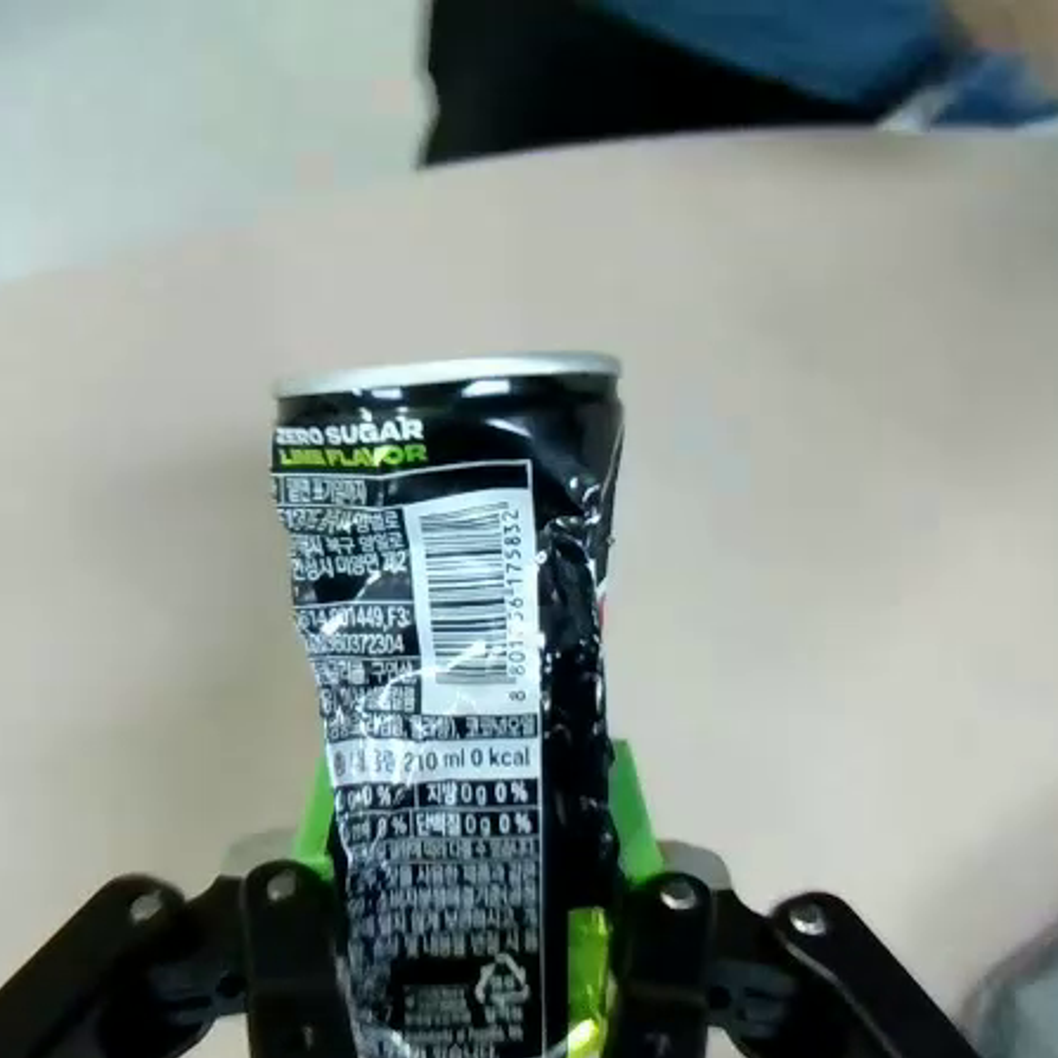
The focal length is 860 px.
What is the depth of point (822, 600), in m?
0.266
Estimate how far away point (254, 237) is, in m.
0.247
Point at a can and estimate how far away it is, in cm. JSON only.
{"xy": [443, 491], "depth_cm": 10.9}
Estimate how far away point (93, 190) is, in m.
1.084
